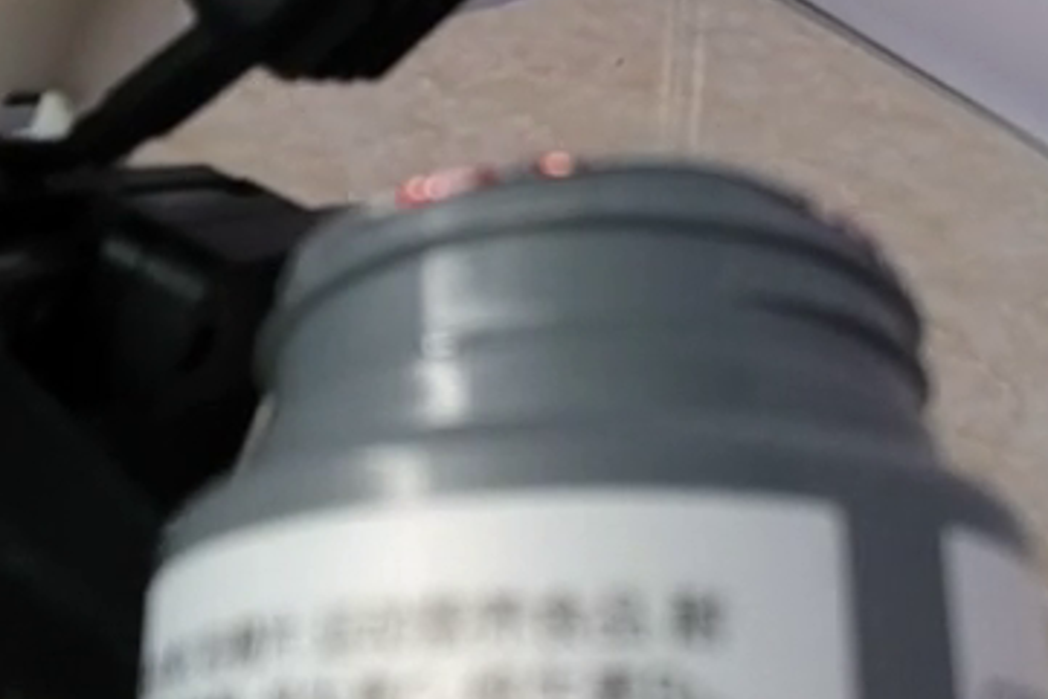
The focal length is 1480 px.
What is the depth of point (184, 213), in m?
0.17
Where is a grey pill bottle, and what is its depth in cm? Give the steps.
Position in the image: (558, 343)
Endpoints: (158, 582), (1029, 582)
Size in pixels = 1029 - 158 = 871 px
True size: about 4.4 cm
Depth = focal length * true size / size in pixels = 1480 * 4.4 / 871 = 7.5 cm
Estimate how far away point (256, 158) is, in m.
0.64
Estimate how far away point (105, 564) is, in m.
0.10
